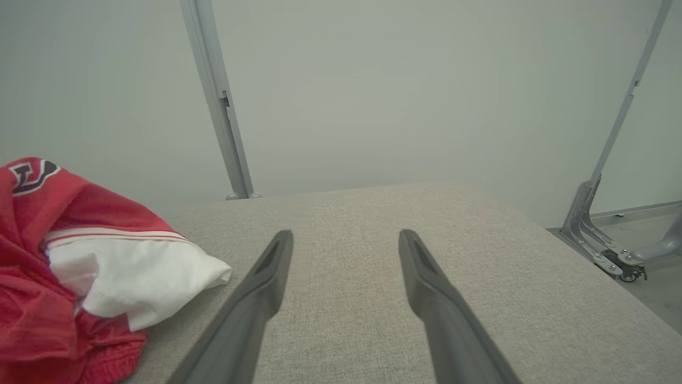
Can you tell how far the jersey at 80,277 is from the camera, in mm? Roughly 161 mm
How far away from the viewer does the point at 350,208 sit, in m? Roughly 0.381 m
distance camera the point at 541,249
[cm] Roughly 28.8 cm
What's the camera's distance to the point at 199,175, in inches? Roughly 27.8 in
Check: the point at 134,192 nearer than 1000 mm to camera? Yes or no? Yes
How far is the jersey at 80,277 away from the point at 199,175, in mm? Roughly 603 mm
